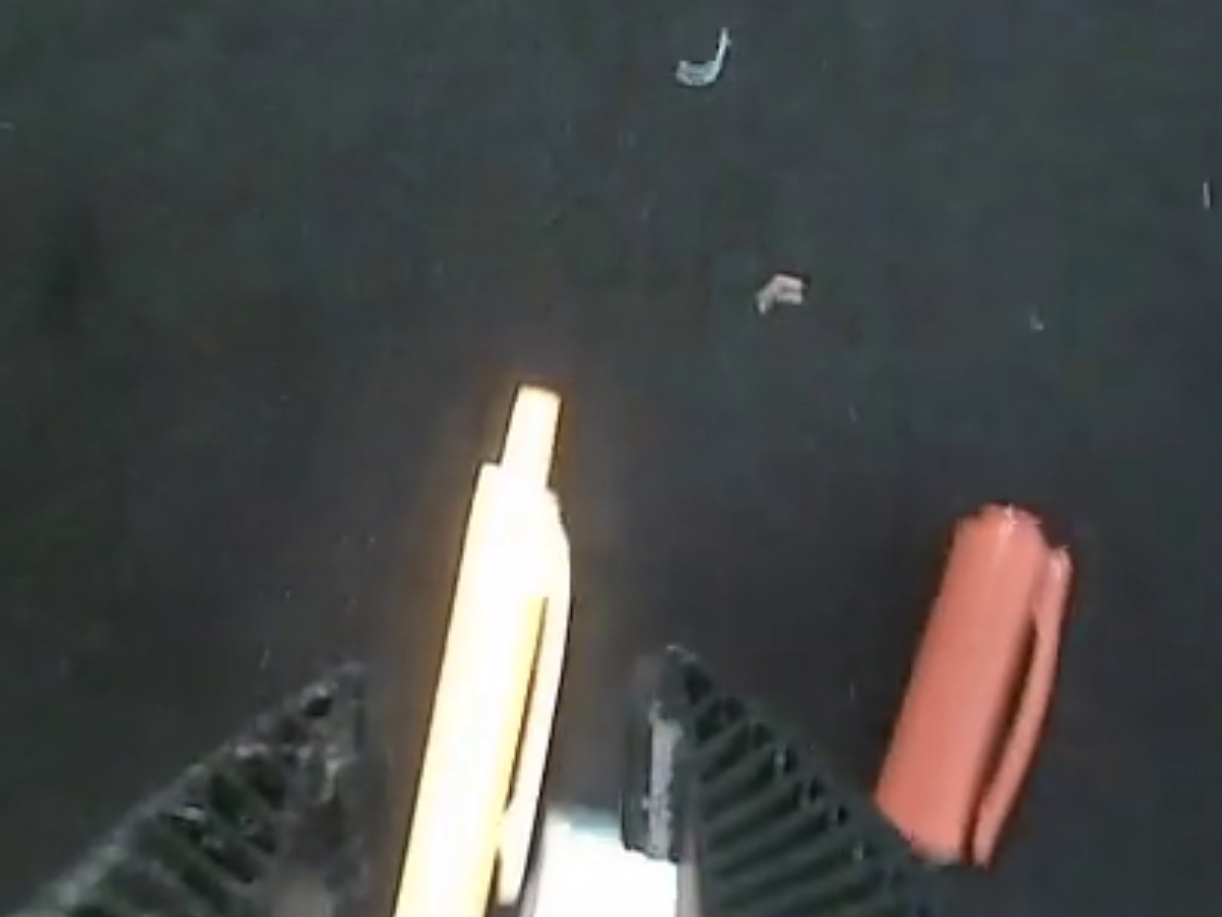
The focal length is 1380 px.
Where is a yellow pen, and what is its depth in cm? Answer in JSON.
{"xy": [483, 763], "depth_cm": 17.0}
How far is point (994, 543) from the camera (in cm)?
17.0
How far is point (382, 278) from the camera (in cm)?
16.8
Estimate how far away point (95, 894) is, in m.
0.099
